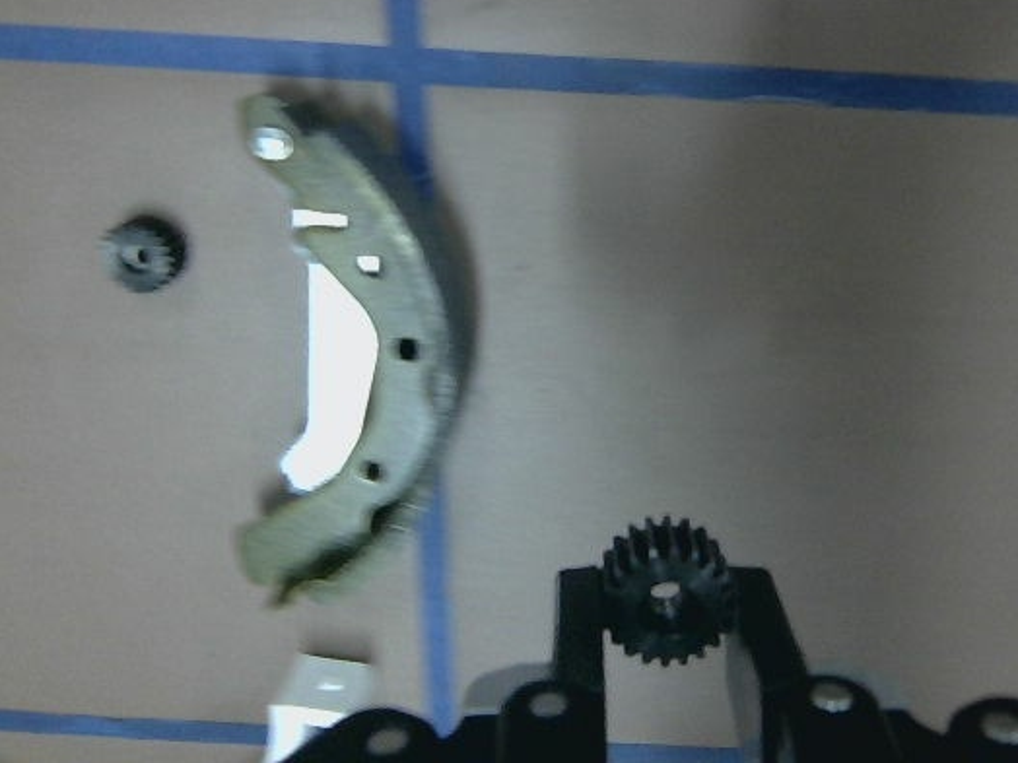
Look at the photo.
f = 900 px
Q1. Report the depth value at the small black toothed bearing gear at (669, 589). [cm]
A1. approx. 15.9 cm

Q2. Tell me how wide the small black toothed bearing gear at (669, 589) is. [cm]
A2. approx. 2.2 cm

